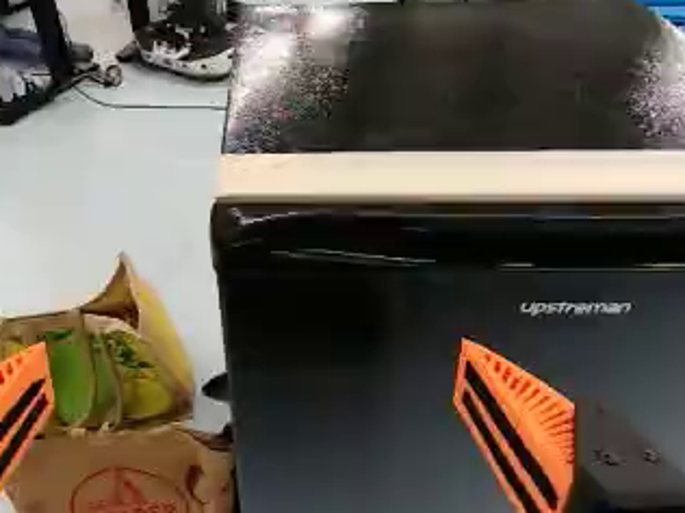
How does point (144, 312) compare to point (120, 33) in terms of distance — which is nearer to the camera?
point (144, 312)

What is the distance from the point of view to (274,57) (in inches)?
18.28

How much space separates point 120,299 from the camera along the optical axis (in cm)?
87.9

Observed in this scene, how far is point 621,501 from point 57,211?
1.633 m

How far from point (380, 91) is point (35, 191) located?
58.53 inches

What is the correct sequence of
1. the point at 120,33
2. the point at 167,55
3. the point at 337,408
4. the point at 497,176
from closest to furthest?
1. the point at 497,176
2. the point at 337,408
3. the point at 167,55
4. the point at 120,33

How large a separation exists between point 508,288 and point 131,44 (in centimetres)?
249.3

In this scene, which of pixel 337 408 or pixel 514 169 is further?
pixel 337 408

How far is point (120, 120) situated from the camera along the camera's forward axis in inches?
74.00

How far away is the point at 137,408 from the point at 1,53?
2.280 m

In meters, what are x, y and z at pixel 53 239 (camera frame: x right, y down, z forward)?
(-0.832, -0.050, 1.370)

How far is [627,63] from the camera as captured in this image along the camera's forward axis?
0.492 meters

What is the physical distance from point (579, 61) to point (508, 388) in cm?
42.4

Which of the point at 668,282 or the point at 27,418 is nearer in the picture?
the point at 27,418

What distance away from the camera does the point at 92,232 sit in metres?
1.406

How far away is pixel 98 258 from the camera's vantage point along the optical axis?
133.2cm

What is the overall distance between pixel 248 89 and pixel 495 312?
0.831 feet

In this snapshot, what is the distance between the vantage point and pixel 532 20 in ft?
1.863

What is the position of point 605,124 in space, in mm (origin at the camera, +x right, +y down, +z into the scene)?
(185, -96, 408)

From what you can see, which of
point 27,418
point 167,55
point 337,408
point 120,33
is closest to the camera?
point 27,418

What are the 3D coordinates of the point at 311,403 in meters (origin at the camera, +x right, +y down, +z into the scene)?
(-0.027, 0.117, 0.417)

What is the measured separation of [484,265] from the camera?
1.089ft

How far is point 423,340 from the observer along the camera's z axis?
1.227 ft
